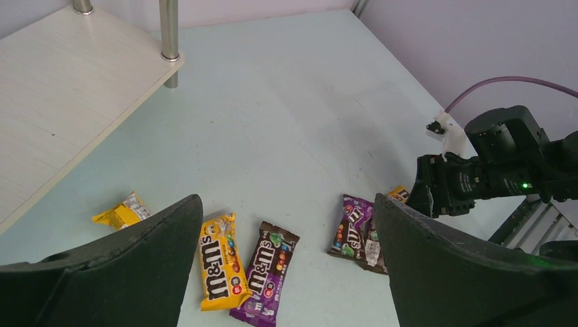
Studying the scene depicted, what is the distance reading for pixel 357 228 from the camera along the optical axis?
474mm

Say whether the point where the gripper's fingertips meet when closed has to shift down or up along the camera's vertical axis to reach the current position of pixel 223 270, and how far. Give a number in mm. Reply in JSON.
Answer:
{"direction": "down", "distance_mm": 119}

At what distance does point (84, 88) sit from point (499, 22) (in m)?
0.822

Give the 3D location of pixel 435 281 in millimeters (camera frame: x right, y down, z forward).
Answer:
(43, 35, 86)

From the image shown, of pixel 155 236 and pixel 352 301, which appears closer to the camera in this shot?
pixel 155 236

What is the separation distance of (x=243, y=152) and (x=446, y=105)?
0.611 m

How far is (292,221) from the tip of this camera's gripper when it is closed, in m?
0.332

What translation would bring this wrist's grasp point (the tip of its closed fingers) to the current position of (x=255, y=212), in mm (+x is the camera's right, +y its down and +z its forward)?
(-53, 57, 313)

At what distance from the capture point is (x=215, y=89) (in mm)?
565

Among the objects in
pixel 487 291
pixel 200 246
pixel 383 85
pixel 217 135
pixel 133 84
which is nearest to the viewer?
pixel 487 291

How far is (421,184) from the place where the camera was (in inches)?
18.62

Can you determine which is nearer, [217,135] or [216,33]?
[217,135]

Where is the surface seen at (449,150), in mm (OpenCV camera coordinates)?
(257, -24, 471)

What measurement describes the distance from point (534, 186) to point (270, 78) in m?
0.483

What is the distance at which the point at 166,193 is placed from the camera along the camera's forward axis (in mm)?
434

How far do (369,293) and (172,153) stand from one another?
1.250ft

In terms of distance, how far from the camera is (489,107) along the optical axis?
72.8cm

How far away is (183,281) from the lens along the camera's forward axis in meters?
0.122

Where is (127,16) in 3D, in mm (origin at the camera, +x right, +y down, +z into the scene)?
(-309, -281, 547)

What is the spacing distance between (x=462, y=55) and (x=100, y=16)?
79.0cm

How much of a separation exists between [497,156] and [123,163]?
522mm

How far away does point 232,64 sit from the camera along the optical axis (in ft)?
2.010

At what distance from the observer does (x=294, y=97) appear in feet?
2.031

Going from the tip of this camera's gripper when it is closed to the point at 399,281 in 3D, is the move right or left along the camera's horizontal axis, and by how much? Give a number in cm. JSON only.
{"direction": "right", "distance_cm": 4.4}

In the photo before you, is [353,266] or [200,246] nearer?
[200,246]

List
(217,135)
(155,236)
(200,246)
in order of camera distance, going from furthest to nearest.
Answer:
(217,135) → (200,246) → (155,236)

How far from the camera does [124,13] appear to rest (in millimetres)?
541
